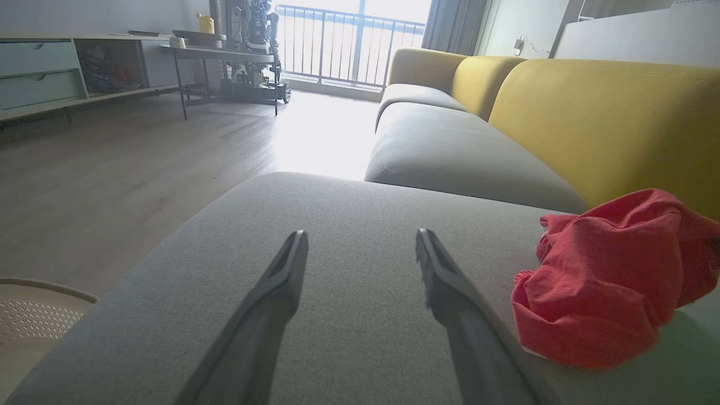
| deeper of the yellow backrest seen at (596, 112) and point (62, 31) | point (62, 31) |
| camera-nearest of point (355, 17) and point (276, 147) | point (276, 147) |
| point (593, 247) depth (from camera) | 24 cm |
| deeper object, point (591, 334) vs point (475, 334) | point (591, 334) |
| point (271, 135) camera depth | 184 cm |
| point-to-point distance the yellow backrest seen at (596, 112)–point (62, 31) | 274 cm |
